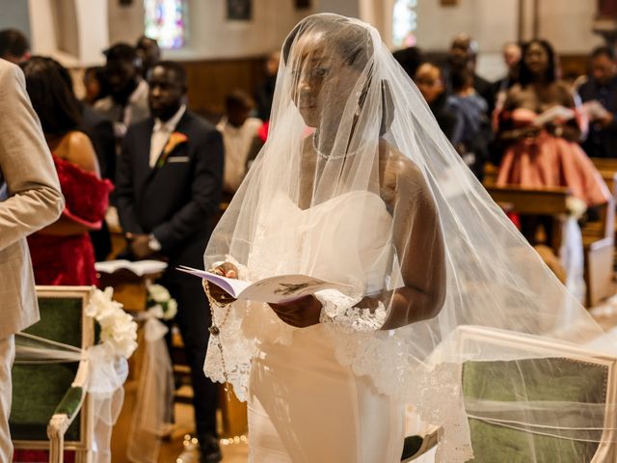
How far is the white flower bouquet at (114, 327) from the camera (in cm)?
368.0
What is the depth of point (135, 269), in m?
4.742
